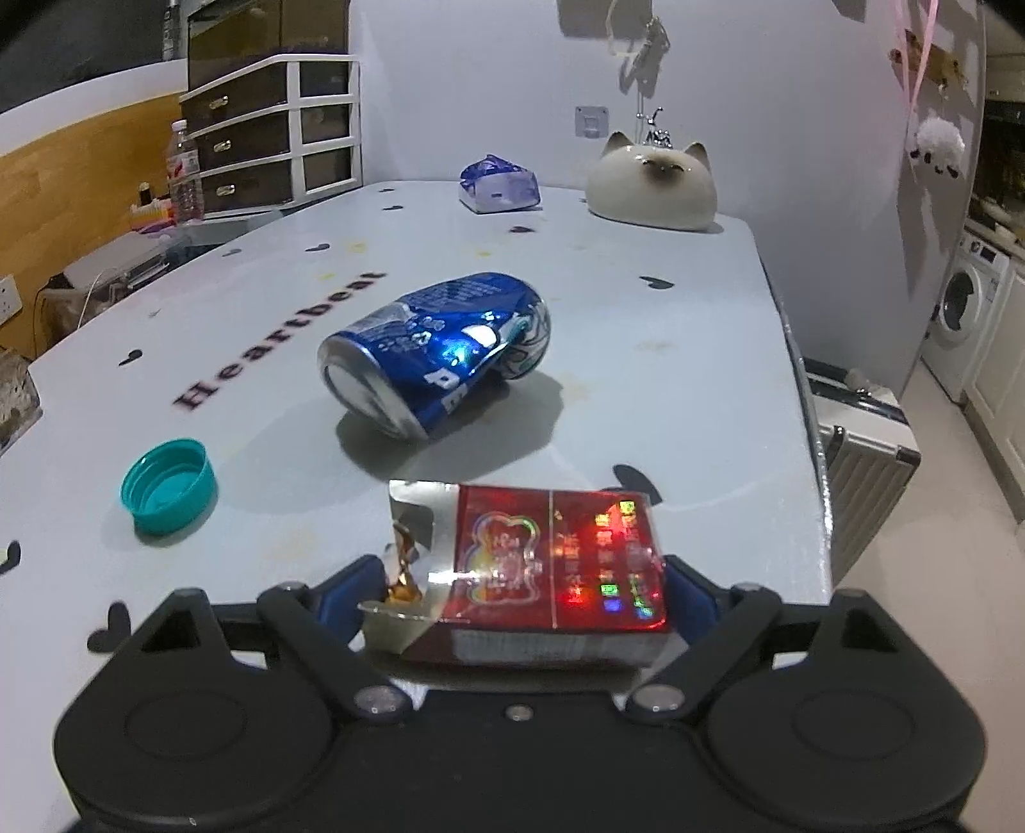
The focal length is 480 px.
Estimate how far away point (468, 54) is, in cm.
62.5
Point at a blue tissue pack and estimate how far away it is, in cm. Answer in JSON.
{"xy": [492, 183], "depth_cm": 55.0}
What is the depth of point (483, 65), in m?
0.633
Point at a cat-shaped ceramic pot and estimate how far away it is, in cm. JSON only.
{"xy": [639, 183], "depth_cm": 51.2}
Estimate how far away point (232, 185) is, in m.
0.675
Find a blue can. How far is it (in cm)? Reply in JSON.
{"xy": [407, 362], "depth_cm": 17.9}
